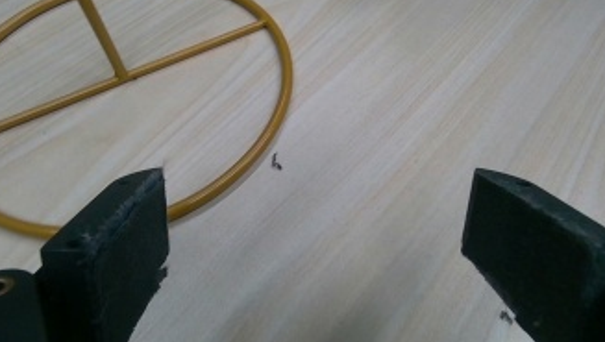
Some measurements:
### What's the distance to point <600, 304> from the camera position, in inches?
Somewhere near 2.7 in.

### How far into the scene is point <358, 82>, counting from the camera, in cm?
Looks like 18.6 cm.

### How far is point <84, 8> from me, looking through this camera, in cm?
It's roughly 15.2 cm from the lens.

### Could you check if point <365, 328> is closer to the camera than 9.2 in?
yep

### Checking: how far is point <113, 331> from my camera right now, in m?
Maybe 0.069 m.

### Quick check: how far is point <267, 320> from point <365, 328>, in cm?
Around 3.2 cm.

